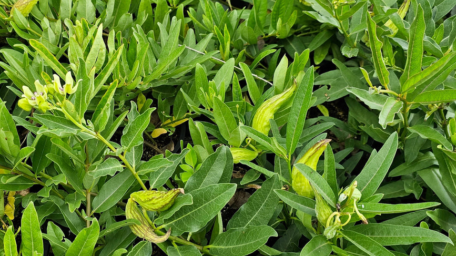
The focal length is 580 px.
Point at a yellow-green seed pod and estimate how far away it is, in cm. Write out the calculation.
Location: (311, 162)
Edges: (297, 194), (322, 140)
Span in the image = √((322 - 297)² + (194 - 140)²) = 60 px
True span ≈ 4.8 cm
Distance = focal length · true span / span in the image = 580 · 4.8 / 60 = 46.4 cm
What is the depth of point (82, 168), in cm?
49.5
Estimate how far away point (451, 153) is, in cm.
47.0
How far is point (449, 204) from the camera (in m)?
0.505
